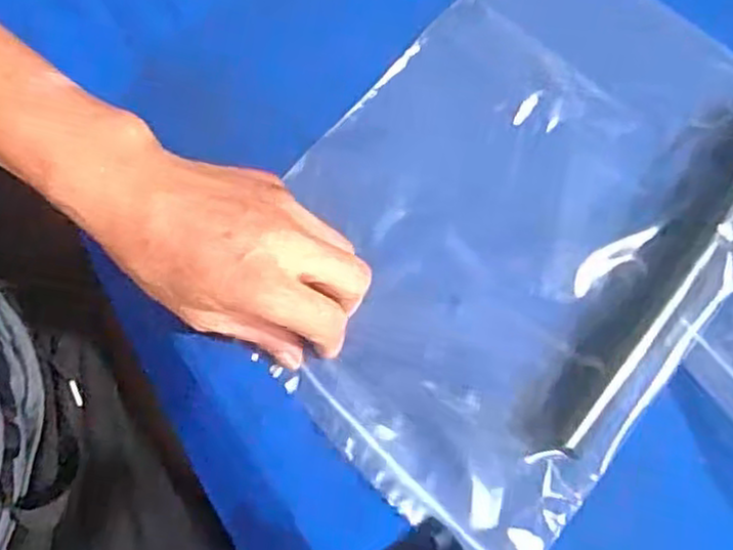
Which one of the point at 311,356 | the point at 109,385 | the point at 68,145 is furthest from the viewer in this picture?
the point at 109,385

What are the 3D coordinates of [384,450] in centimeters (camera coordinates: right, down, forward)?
(0.7, 8.8, 38.4)

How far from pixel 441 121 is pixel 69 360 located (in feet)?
0.94

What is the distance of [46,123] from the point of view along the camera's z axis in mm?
329

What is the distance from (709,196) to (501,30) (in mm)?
151

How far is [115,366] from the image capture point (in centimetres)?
50.1

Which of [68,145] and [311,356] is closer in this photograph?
[68,145]

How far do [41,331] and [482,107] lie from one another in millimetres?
318

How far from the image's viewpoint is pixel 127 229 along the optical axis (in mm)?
337

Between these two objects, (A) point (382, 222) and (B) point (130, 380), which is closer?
(A) point (382, 222)

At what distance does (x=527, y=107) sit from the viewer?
0.45 metres

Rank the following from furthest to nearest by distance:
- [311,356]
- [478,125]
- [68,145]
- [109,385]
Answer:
[109,385] → [478,125] → [311,356] → [68,145]

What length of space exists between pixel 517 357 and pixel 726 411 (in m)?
0.10

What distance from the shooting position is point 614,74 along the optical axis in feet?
1.49

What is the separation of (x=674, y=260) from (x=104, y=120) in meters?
0.30

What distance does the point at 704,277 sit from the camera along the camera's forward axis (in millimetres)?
405

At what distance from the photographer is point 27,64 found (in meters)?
0.34

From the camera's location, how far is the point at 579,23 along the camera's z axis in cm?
46.2

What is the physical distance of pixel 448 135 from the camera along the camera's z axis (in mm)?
441

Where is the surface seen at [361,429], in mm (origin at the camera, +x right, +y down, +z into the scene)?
(-5, 78, 385)

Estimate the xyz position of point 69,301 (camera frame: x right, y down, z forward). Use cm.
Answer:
(-20.9, 1.8, 50.0)

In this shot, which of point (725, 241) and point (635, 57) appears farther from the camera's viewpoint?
point (635, 57)

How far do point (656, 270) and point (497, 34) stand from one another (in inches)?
6.59
